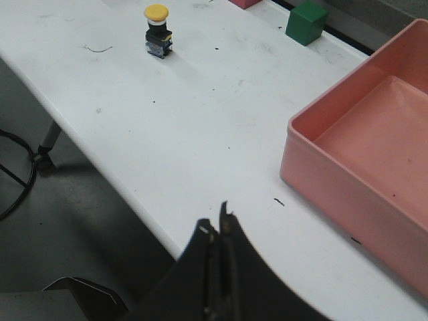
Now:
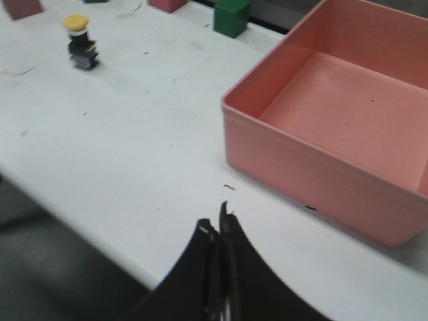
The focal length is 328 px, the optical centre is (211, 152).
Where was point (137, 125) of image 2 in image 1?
[199, 122]
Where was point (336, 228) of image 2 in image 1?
[377, 265]
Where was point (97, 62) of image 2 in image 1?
[170, 51]
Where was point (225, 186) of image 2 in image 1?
[275, 199]
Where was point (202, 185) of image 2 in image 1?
[253, 195]
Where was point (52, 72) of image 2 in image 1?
[127, 55]
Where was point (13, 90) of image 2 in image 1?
[90, 67]
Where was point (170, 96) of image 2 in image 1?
[233, 98]
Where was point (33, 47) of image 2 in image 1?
[112, 26]
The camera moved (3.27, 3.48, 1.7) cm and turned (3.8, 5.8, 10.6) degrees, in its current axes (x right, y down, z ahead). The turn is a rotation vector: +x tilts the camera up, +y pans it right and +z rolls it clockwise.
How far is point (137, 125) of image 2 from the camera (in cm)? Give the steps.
Same point in image 1: (199, 122)
Lens distortion: small
With the camera's turn undone = (199, 122) rotated by (-3.8, -5.8, -10.6) degrees = (162, 149)
Parallax in x = 162 - 137 = 25 px
Pixels from centre = 162 - 211 = -49 px
Depth = (focal length · move right - pixels from centre · move ahead) / parallax = (328 · 3.27 - (-49) · 1.7) / 25 = (1072.56 - (-83.3)) / 25 = 1155.86 / 25 = 46.2 cm
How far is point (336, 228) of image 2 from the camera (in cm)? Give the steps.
Same point in image 1: (377, 265)
Lens distortion: small
With the camera's turn undone = (377, 265) rotated by (-3.8, -5.8, -10.6) degrees = (359, 255)
Parallax in y = 255 - 228 = 27 px
Pixels from centre = 255 - 152 = 103 px
Depth = (focal length · move down - pixels from centre · move ahead) / parallax = (328 · 3.48 - 103 · 1.7) / 27 = (1141.44 - 175.1) / 27 = 966.34 / 27 = 35.8 cm
